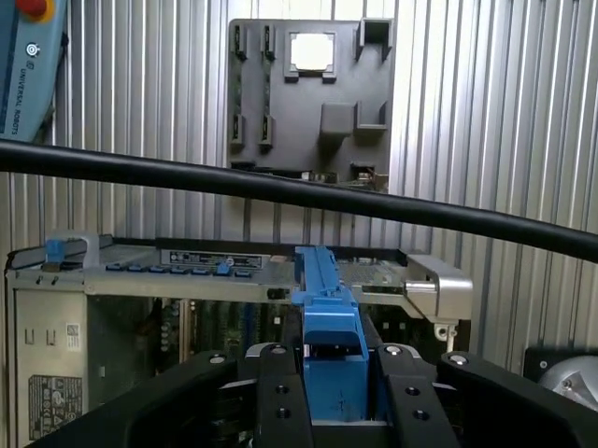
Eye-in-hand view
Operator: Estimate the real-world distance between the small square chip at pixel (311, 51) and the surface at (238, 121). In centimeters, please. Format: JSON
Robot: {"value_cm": 12.3}
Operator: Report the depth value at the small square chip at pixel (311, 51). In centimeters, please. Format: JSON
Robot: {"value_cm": 44.5}
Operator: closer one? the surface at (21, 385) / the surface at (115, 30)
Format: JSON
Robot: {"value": "surface at (21, 385)"}
